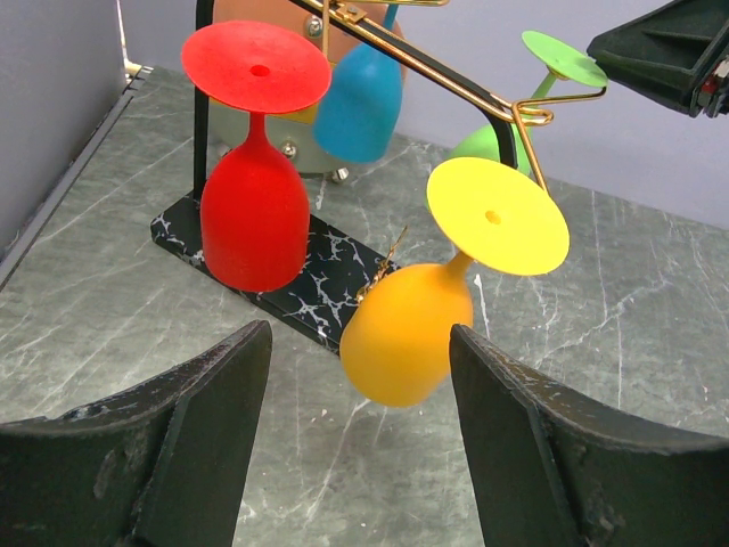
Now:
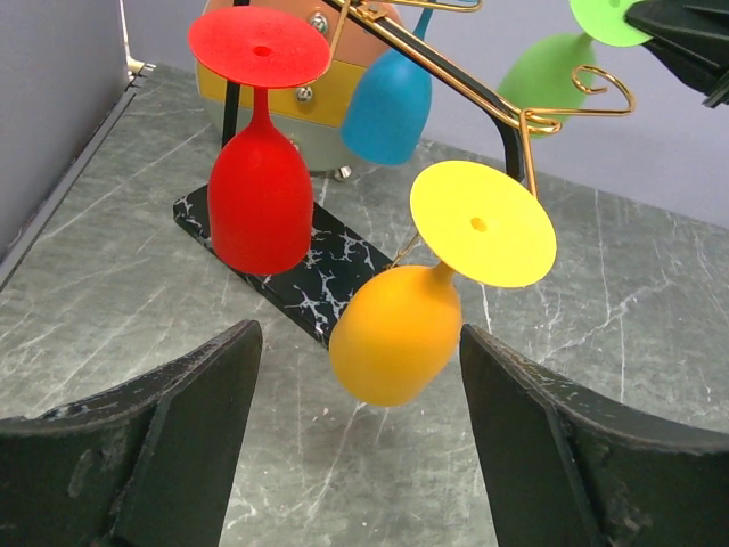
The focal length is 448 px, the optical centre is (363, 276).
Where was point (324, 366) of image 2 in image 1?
[322, 367]
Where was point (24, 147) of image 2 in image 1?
[21, 150]
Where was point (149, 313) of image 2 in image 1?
[147, 315]
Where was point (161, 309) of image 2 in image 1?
[159, 311]
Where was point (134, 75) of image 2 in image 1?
[132, 78]
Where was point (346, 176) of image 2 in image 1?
[344, 177]
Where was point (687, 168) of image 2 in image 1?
[683, 168]
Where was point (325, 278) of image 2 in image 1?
[318, 281]
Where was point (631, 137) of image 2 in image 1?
[627, 138]
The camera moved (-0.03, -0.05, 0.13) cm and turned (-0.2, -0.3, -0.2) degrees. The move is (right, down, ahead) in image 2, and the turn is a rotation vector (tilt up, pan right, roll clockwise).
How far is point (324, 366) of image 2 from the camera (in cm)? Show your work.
Match in image 1: (322, 367)
Lens distortion: small
Without the rotation = (322, 367) rotated by (0.2, 0.3, 0.2) degrees = (324, 365)
Parallax in y = 365 - 366 = -1 px, too small to triangulate
Depth: about 45.3 cm
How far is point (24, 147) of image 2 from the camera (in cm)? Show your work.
Match in image 1: (21, 150)
Lens distortion: small
Without the rotation = (21, 150) rotated by (0.2, 0.3, 0.2) degrees = (25, 148)
Parallax in x = 25 - 24 = 1 px, too small to triangulate
Depth: about 46.0 cm
